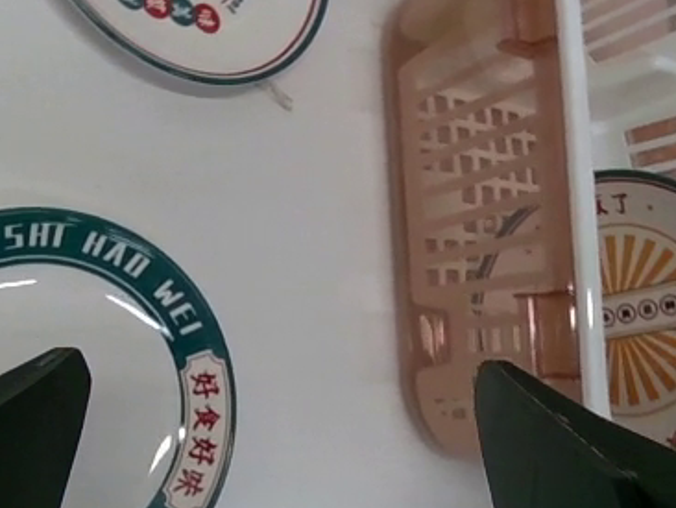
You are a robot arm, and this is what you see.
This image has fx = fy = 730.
How far does the camera sit from the spot at 501,276? (Unit: m) Digits only.
Answer: 0.418
How much larger is the depth of the spot at 423,368 than that of the spot at 71,148? (Unit: m) Digits only.
Answer: 0.113
I want to know how far the spot at 139,220 is from the spot at 226,270. (Unit: m) Digits only.
Answer: 0.060
From where this photo was taken, how far away is the spot at 226,270? (Unit: m) Digits only.
Answer: 0.423
What is the direct line distance between the spot at 423,368 and the spot at 71,148? (Unit: m) Digits only.
Answer: 0.261
